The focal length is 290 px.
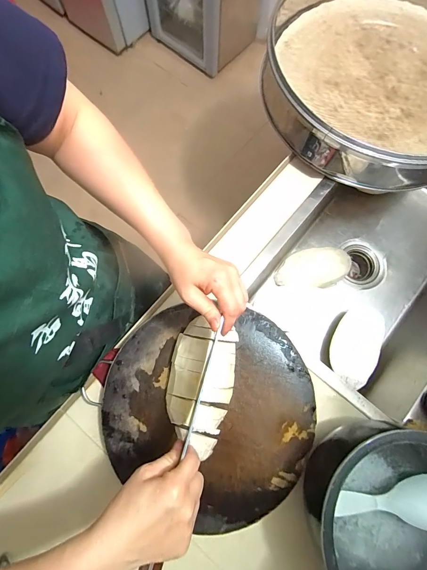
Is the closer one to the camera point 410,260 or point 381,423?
point 381,423

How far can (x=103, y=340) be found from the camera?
17.53 inches

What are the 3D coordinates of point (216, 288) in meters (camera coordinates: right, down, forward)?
(0.003, 0.004, 0.337)

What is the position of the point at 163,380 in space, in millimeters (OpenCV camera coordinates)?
(-81, 156, 479)

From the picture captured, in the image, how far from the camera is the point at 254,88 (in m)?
1.50

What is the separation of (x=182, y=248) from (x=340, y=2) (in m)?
0.78

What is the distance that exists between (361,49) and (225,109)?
1.01 meters

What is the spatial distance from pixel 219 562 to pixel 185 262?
0.48 metres

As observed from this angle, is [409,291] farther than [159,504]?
Yes

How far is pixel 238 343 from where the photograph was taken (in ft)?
1.62

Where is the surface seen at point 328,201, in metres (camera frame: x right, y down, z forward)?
(0.317, -0.230, 0.806)

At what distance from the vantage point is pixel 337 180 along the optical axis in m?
0.59

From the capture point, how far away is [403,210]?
802 millimetres

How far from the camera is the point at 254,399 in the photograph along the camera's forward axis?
470mm

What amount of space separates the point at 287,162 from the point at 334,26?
37.9 centimetres

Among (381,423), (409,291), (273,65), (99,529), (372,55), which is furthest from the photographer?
(409,291)

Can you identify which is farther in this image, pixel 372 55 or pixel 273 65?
pixel 372 55

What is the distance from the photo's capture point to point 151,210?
356 mm

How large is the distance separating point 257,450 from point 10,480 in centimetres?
40.9

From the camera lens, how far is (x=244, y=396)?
47.1cm

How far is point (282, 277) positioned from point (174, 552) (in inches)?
22.65

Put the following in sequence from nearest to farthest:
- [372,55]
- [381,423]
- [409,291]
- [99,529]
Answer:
1. [99,529]
2. [381,423]
3. [372,55]
4. [409,291]

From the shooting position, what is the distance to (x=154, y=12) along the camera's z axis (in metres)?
1.53
